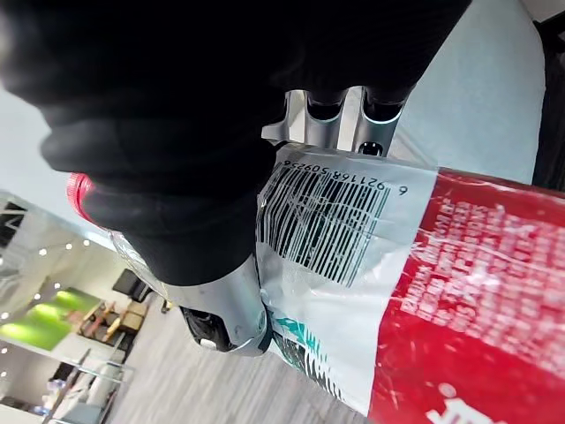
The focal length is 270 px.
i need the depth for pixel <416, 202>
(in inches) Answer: about 2.7 inches
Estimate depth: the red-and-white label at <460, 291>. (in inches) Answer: about 2.4 inches
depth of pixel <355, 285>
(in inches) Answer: about 2.7 inches
